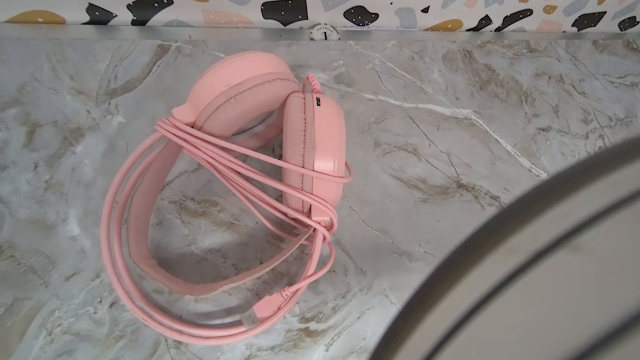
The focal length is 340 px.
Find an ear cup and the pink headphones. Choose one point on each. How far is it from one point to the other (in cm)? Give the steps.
Ear cup: pixel (298, 110), depth ≈ 26.3 cm
Pink headphones: pixel (247, 104), depth ≈ 26.4 cm
Offset in the image plane ≈ 4.0 cm
Depth offset = 26.4 - 26.3 = 0.1 cm
Distance = √(offset in the image plane² + depth offset²) = √(4.0² + 0.1²) = 4.0 cm
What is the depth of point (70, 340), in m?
0.263
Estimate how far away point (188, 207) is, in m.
0.316
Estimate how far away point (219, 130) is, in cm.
26.9
